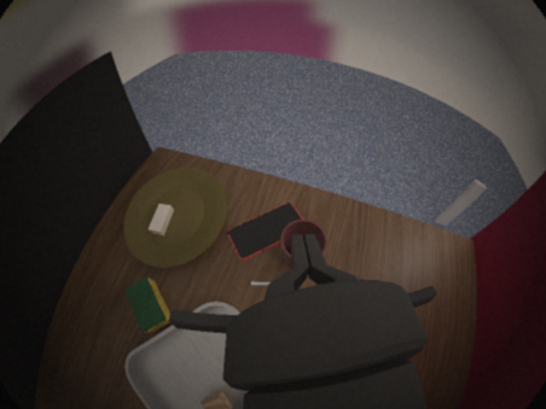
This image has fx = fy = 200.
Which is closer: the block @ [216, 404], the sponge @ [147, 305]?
the block
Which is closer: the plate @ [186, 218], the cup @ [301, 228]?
the cup
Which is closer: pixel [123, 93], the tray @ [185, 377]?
the tray @ [185, 377]
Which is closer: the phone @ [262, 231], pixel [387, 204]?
the phone @ [262, 231]
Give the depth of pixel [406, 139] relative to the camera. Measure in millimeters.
1977 mm
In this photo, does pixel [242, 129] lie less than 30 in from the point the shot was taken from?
no
